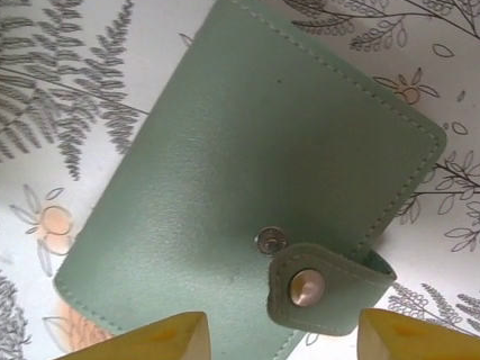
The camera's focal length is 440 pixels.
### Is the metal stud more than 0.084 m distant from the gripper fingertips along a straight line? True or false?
false

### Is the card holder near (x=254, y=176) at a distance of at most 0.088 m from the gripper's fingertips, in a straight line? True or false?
true

